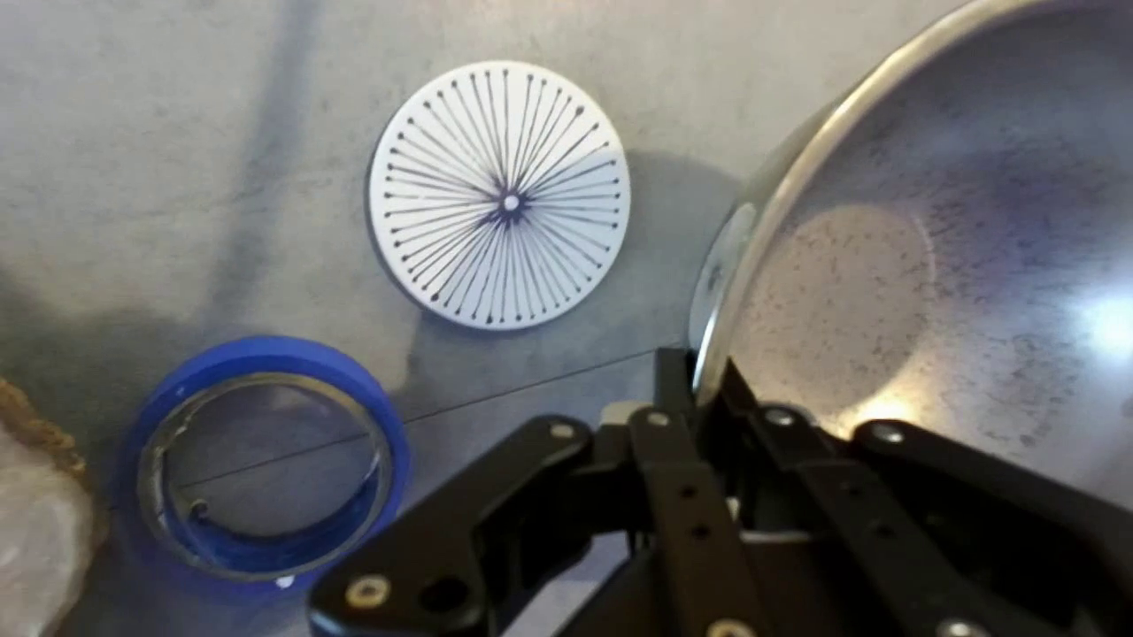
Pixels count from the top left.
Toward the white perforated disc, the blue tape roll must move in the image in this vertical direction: up.
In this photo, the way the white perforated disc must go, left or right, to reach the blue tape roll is left.
